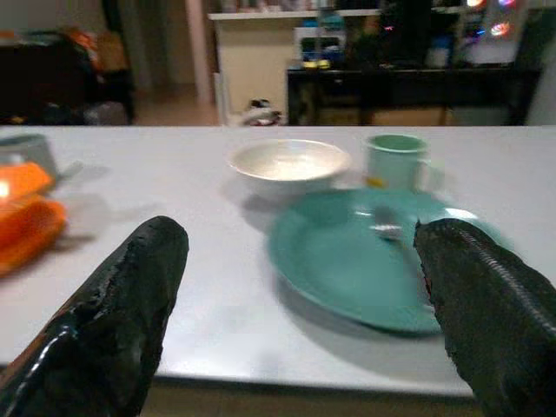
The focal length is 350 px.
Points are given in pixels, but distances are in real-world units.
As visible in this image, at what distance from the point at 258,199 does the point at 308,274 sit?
17.4 centimetres

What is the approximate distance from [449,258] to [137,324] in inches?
2.77

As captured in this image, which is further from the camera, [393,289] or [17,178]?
[17,178]

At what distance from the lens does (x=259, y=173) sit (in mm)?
486

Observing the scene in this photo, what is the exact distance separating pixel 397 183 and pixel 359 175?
0.351ft

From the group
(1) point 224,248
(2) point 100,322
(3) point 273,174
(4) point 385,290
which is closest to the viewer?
(2) point 100,322

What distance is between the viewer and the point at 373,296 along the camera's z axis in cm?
30.0

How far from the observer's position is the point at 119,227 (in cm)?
41.8

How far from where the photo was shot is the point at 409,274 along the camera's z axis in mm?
320

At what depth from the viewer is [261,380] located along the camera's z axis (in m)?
0.238

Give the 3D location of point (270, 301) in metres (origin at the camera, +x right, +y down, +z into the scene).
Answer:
(-0.005, 0.081, 0.301)

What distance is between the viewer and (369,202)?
40.8cm

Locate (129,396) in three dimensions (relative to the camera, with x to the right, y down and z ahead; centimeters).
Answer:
(-2.7, 3.5, 6.5)

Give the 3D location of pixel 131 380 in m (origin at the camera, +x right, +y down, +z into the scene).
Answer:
(-0.027, 0.032, 0.066)

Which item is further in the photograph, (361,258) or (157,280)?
(361,258)

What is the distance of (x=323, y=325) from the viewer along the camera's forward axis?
0.907 ft

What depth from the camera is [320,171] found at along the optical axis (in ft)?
1.565

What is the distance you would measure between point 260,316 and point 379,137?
0.304 m

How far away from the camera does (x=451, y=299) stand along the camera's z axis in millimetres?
83

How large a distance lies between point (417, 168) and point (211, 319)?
0.299m

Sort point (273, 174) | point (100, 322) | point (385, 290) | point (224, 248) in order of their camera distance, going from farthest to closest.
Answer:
point (273, 174)
point (224, 248)
point (385, 290)
point (100, 322)

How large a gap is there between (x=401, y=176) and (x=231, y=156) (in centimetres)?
21.4

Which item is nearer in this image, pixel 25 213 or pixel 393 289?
pixel 393 289
